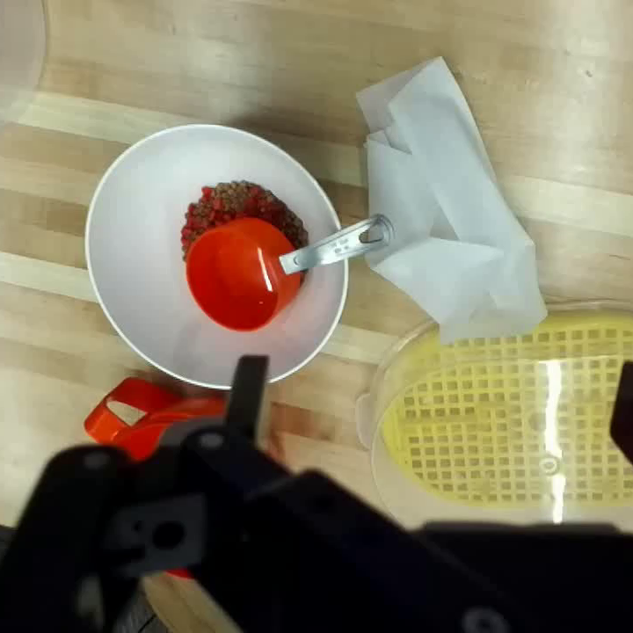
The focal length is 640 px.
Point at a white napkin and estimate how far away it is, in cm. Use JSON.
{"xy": [458, 256], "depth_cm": 43.5}
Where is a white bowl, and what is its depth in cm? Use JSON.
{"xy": [192, 156], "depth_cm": 42.6}
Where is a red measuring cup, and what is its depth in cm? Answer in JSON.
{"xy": [247, 266], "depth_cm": 46.3}
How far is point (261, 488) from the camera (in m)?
0.097
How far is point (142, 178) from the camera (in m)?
0.427
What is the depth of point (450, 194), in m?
0.421
